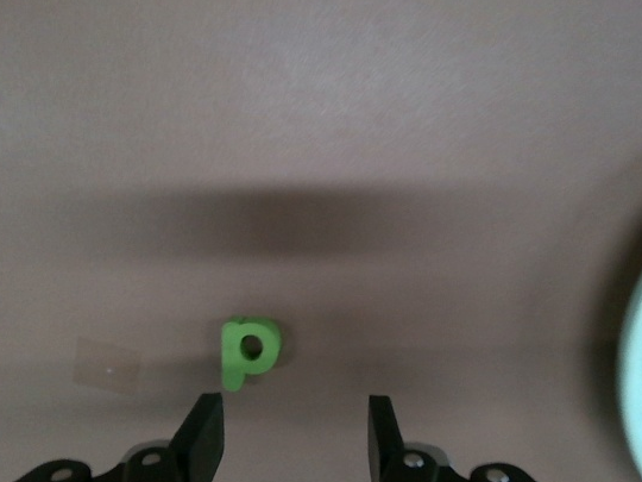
Work out how far the spot at pixel (266,133) is from the camera's viewpoint. No need to be exact. Spell it out. one hundred eighty-eight millimetres
How far is the spot at pixel (278,114) located from the spot at pixel (345,292)? No need to be exact. Spell it out. seventy-nine millimetres
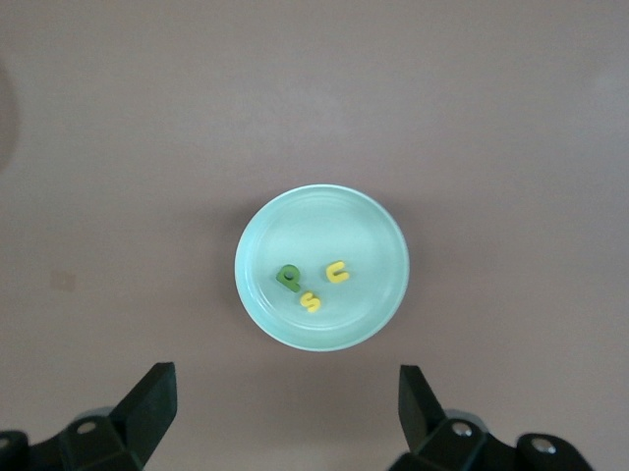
Work out how far the spot at pixel (142,235) is from the camera's viewpoint. No need to be exact. Spell it out. four hundred fifty-two millimetres
How far is the spot at pixel (257,234) located from the spot at pixel (71,185)? No need to be exact. Spell it out. two hundred twenty-five millimetres
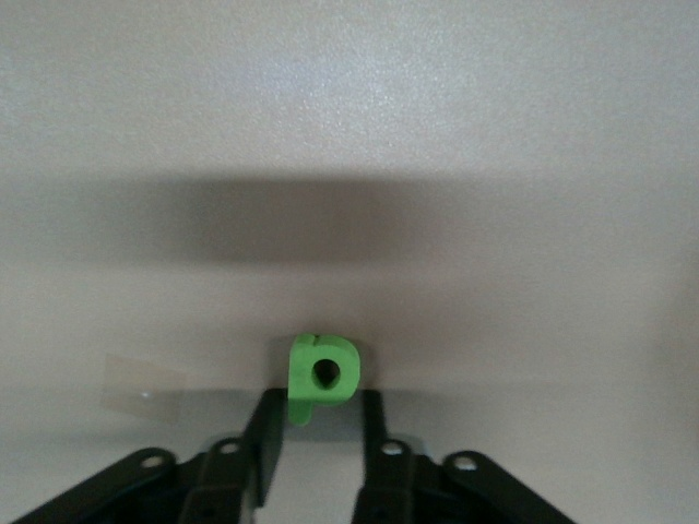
Work out how far the spot at pixel (480,213) is from the camera's viewpoint. No need to be exact. Spell it out. one hundred forty millimetres
How far is the spot at pixel (566,141) located from the spot at pixel (270,456)? No need to be exact. Spell it out. one hundred thirty-eight millimetres
